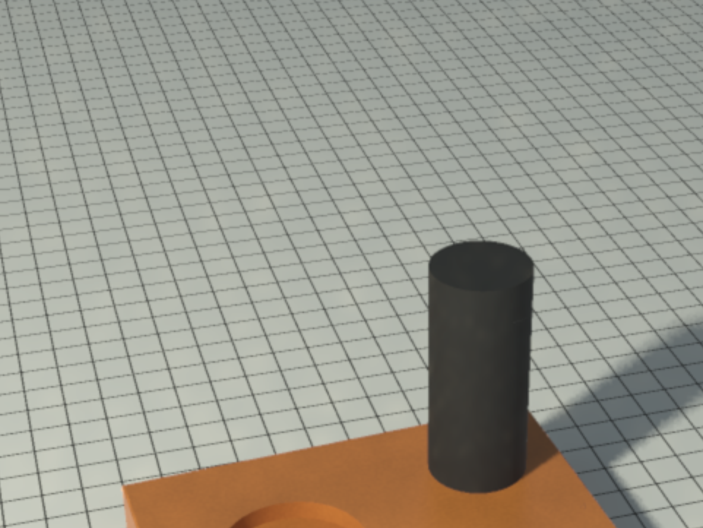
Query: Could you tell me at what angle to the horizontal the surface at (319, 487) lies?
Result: 0 deg
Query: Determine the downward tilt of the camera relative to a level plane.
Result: 29 deg
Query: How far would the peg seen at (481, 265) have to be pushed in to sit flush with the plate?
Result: 50 millimeters
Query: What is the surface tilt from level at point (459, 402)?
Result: 90 deg
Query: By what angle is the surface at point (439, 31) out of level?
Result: 0 deg
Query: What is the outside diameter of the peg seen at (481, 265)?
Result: 22 millimeters
